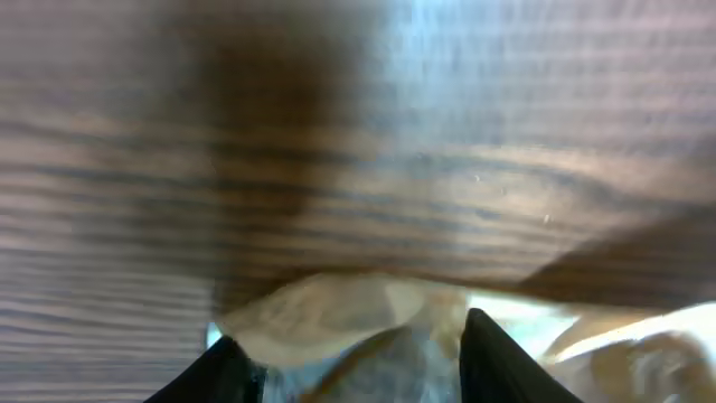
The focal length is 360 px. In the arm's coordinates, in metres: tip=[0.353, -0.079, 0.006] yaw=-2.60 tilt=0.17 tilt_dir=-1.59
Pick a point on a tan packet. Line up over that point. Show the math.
Tan packet: pixel (336, 308)
Going straight down, the gripper lands at: (354, 318)
Offset right in the picture ≈ -0.005 m
Offset up in the picture ≈ 0.002 m
Picture right, in the arm's axes = (cos(yaw), sin(yaw)) = (cos(-2.60), sin(-2.60)) = (-0.857, -0.516)
Picture up, in the arm's axes = (-sin(yaw), cos(yaw)) = (0.516, -0.857)
Move = offset right × picture right + offset up × picture up = -0.005 × (-0.857, -0.516) + 0.002 × (0.516, -0.857) = (0.005, 0.001) m
New position = tip + move = (0.353, -0.079) + (0.005, 0.001) = (0.358, -0.078) m
Length of the move = √(0.005² + 0.001²) = 0.005 m
Already lined up (within 0.02 m)? 0.005 < 0.02, so yes
